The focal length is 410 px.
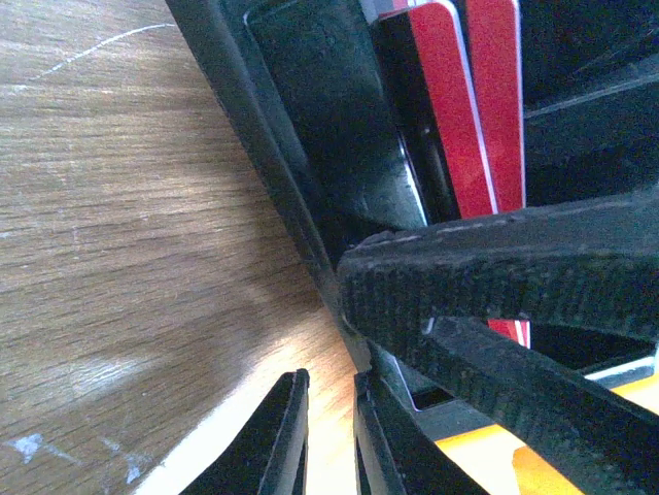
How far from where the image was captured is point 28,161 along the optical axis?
66mm

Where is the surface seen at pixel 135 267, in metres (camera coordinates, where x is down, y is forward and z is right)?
(0.003, 0.080, -0.038)

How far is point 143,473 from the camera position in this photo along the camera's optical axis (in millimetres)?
83

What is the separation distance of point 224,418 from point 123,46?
0.274 ft

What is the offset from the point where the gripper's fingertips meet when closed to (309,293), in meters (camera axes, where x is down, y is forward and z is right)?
(-0.022, 0.023, -0.006)

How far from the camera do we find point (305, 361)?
0.388ft

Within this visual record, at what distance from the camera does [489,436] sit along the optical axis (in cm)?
11.6

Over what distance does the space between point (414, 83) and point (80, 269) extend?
6.6cm

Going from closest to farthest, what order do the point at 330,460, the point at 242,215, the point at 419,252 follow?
the point at 419,252 → the point at 242,215 → the point at 330,460

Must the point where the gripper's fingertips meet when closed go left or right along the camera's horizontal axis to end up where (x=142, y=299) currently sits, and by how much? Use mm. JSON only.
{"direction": "left", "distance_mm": 38}

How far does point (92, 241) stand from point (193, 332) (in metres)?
0.029

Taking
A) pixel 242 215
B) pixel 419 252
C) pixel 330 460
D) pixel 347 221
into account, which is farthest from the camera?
pixel 330 460

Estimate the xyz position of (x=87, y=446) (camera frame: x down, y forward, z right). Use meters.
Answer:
(0.036, 0.075, -0.045)

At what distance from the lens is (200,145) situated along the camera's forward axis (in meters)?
0.089

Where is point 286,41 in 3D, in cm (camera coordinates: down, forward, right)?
(-3.1, 5.9, -0.6)

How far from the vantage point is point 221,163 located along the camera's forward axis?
94 millimetres

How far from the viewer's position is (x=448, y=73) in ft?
0.198

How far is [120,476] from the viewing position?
0.080 m

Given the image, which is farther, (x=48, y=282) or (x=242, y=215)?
(x=242, y=215)

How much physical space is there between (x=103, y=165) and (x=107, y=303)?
26 millimetres

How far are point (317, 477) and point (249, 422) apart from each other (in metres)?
0.070

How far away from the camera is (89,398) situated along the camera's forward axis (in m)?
0.075

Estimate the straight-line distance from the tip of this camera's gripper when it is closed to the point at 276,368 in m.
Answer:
0.021

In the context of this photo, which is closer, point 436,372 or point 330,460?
point 436,372

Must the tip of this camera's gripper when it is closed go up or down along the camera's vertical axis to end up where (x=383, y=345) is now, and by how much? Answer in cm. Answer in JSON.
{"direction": "up", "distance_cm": 1.9}

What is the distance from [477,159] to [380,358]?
0.170ft
